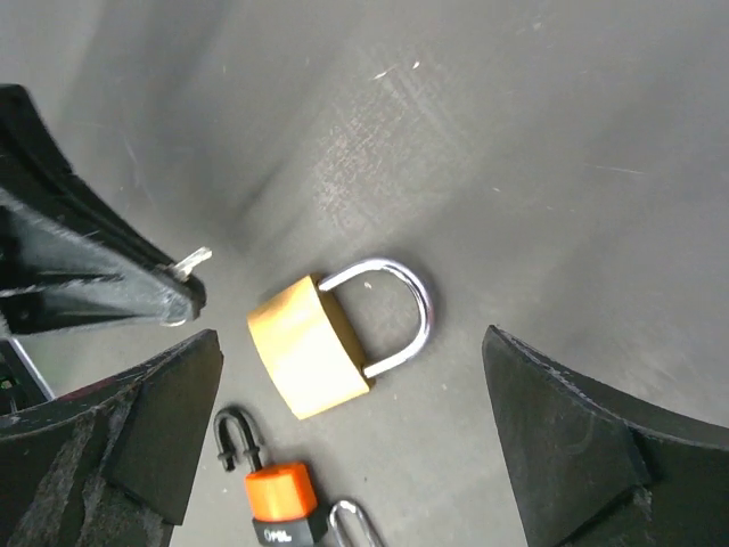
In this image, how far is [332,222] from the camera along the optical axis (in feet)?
0.76

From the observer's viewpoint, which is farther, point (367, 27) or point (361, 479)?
point (361, 479)

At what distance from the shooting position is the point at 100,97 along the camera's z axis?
0.945 feet

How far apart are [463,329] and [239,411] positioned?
0.511ft

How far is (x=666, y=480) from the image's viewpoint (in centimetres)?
6.2

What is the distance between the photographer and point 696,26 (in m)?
0.16

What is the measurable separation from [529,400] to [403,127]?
0.467 feet

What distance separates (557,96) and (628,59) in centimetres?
2.7

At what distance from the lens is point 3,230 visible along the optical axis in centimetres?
18.0

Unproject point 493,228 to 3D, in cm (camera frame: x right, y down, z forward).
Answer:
(5.8, -2.2, 19.9)

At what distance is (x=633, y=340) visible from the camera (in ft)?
0.60

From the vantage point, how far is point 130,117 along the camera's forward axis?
28.0 centimetres

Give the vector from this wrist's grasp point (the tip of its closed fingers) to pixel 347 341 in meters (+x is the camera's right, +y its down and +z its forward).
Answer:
(-0.005, 0.013, 0.079)

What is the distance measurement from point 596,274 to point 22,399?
0.43 meters

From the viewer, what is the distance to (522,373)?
0.377 feet

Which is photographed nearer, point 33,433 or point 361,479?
point 33,433

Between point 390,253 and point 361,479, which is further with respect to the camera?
point 361,479

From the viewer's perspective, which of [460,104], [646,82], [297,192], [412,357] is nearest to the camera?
[646,82]

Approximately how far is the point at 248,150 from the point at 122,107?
0.10 meters

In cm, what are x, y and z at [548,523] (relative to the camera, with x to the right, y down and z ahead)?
(4.1, 5.5, 9.9)

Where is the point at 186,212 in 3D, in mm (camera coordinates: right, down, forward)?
(-109, -40, 273)

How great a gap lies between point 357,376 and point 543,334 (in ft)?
0.30

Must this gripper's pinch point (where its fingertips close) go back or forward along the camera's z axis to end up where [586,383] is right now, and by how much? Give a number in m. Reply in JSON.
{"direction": "back", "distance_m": 0.051}

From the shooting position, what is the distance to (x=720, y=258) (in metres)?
0.17

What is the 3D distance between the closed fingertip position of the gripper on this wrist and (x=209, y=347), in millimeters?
46

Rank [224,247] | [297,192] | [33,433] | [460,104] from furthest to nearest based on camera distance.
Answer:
[224,247], [297,192], [460,104], [33,433]

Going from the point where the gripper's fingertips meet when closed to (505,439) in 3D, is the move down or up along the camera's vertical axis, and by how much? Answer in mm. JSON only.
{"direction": "down", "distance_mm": 27}
